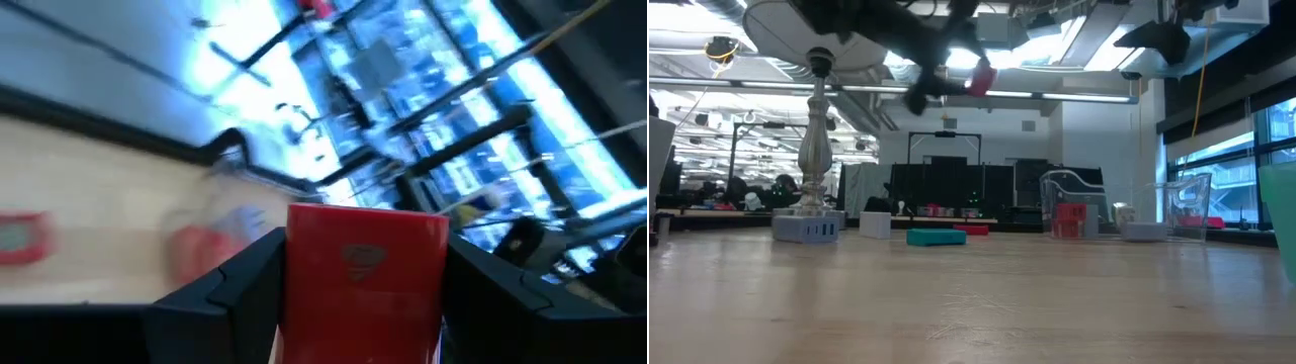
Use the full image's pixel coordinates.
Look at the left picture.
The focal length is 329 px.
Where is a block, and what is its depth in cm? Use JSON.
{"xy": [366, 273], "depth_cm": 8.7}
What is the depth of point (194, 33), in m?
2.401
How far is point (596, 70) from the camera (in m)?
2.589
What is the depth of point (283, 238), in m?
0.096
